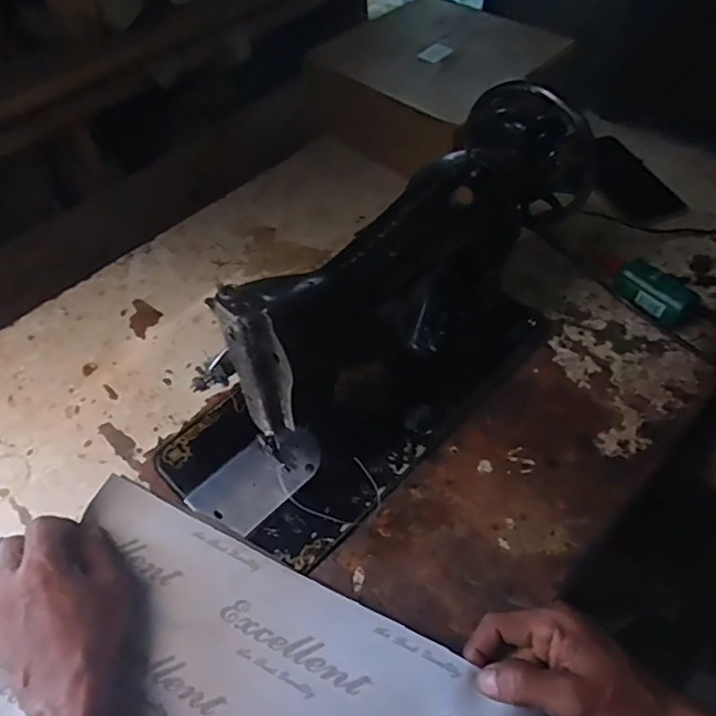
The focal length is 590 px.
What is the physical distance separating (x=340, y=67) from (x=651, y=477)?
0.63 meters

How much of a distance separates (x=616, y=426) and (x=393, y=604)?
10.05 inches

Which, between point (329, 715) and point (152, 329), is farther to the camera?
point (152, 329)

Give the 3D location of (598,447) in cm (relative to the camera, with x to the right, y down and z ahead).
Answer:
(21.0, 7.8, 51.4)

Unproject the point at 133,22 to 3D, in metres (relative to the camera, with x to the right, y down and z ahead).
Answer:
(-0.267, -0.398, 0.699)

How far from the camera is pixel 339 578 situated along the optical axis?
0.45 metres

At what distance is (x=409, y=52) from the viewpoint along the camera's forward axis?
783 mm

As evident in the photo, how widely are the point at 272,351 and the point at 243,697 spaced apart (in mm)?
236

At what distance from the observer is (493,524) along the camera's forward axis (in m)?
0.47

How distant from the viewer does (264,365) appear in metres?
0.40

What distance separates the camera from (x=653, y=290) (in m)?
0.59

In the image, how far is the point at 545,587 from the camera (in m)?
0.44

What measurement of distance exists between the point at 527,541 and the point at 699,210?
0.49m

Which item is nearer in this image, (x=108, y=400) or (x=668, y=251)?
(x=108, y=400)

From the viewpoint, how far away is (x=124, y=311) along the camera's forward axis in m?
0.63

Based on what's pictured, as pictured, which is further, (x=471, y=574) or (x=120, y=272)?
(x=120, y=272)

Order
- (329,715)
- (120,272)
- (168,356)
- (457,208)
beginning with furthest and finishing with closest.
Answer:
(120,272) → (168,356) → (457,208) → (329,715)

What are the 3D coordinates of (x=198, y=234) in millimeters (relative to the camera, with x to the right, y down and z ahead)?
(-190, -147, 703)

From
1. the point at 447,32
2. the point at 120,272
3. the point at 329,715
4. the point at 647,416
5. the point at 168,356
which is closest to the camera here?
the point at 329,715

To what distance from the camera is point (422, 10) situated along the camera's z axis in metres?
0.82

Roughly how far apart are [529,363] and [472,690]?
30.1cm

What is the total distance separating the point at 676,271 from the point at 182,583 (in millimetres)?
605

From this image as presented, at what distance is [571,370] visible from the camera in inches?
22.39
